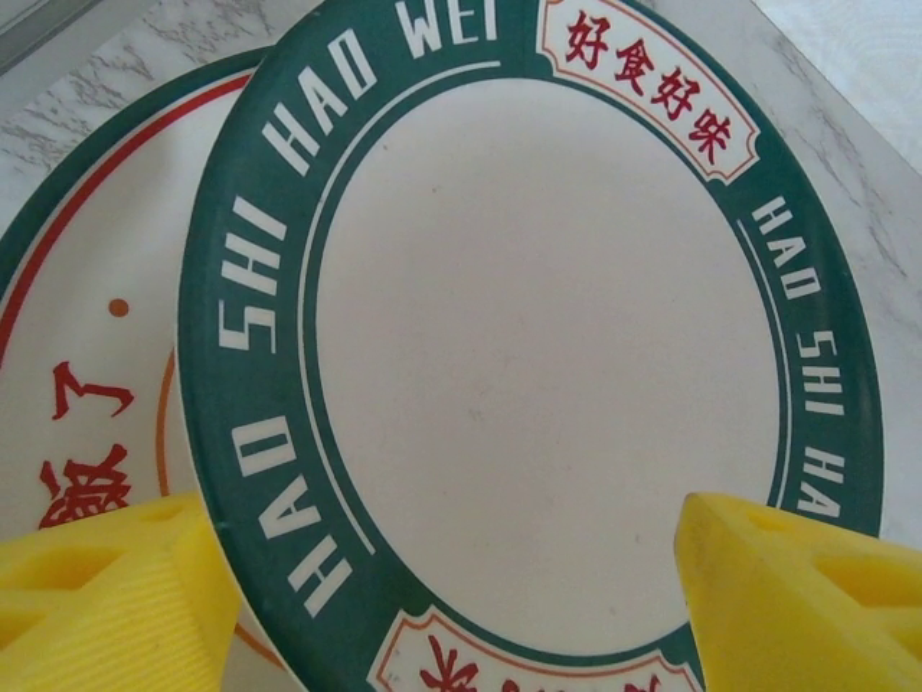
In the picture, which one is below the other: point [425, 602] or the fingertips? point [425, 602]
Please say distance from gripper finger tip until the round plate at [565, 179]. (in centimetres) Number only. 10.1
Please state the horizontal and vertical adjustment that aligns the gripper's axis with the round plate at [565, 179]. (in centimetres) right 2.7; up 3.5
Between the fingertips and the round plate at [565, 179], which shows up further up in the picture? the round plate at [565, 179]
